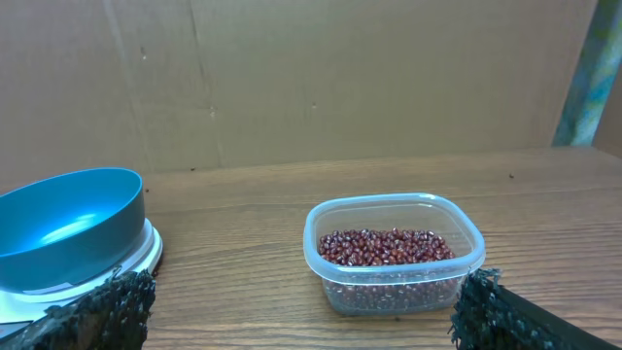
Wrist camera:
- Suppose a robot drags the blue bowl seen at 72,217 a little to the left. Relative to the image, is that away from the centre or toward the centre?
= away from the centre
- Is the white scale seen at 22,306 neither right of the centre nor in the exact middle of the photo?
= yes
